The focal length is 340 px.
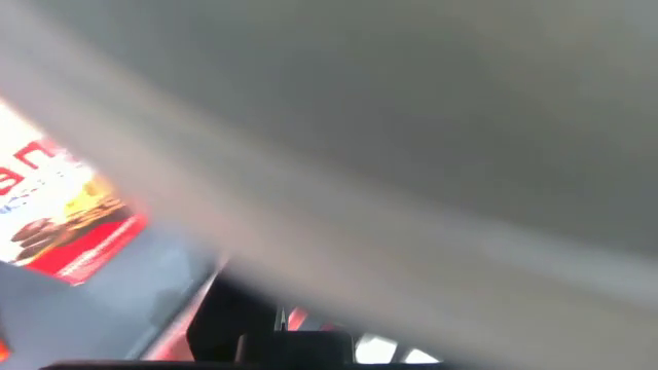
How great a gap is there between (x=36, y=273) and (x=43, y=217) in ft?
0.288

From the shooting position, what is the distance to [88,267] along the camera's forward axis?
227 mm

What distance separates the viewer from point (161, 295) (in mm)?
233

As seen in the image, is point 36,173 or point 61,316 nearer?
point 36,173

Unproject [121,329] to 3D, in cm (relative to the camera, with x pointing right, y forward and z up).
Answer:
(-13.6, 22.0, -9.3)

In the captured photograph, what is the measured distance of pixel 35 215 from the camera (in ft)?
0.560

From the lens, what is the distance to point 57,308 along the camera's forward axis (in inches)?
8.77

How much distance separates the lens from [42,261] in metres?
0.192

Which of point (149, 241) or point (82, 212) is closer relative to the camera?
point (82, 212)

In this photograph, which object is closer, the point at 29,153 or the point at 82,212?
the point at 29,153

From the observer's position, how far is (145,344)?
218 millimetres

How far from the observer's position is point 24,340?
21.3 centimetres

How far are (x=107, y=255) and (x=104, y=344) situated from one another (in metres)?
0.059

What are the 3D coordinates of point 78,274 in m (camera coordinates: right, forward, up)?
(-0.167, 0.223, -0.058)

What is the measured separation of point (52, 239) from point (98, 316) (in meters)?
0.066

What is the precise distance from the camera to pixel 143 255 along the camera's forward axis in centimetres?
24.5

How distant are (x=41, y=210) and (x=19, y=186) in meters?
0.021
